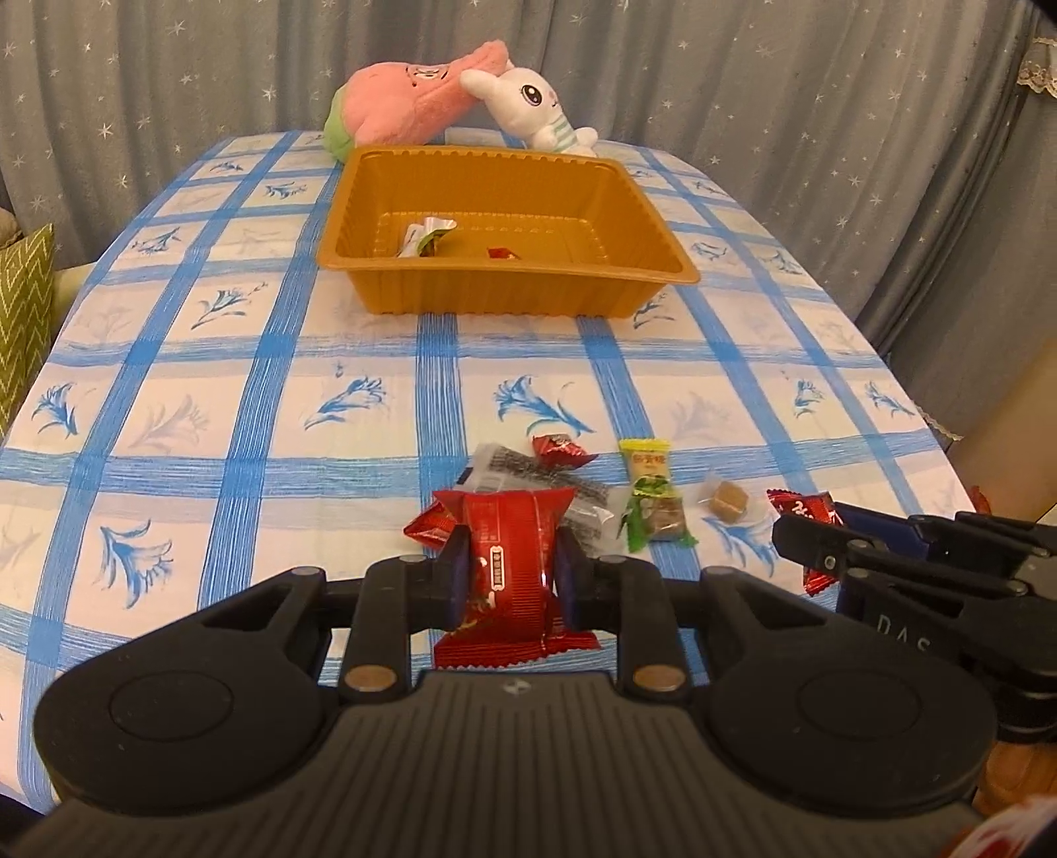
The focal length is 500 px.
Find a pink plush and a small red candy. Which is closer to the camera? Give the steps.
Pink plush: at (394, 102), depth ≈ 46.0 cm
Small red candy: at (555, 451), depth ≈ 26.1 cm
Comparison: 26.1 < 46.0
Closer to the camera: small red candy
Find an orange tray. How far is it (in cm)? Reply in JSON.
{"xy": [596, 251], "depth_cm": 44.9}
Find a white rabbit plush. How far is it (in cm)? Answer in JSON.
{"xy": [519, 99], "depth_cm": 47.2}
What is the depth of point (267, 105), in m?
0.611
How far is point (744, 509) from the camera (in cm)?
26.7
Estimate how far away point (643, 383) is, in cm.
34.0
